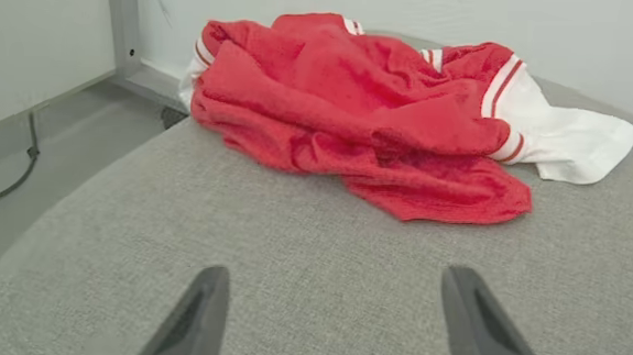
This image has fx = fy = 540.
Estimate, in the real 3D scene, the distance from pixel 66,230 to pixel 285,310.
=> around 13.0 centimetres
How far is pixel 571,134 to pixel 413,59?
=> around 12.1 centimetres
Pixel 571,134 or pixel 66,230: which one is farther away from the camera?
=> pixel 571,134
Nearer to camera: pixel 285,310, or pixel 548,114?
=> pixel 285,310
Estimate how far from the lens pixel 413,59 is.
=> around 39.5 centimetres
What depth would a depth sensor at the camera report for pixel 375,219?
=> around 29.7 centimetres
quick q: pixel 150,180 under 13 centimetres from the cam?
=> no
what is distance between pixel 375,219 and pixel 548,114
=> around 19.4 centimetres
